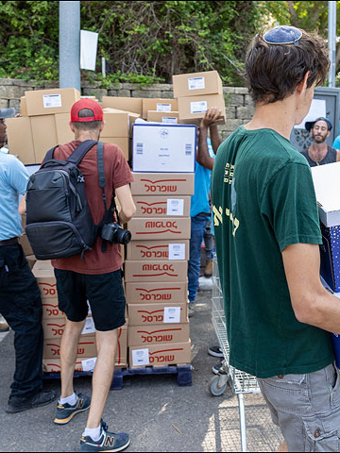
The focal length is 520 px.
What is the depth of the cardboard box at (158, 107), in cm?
534.0
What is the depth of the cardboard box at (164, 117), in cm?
491.0
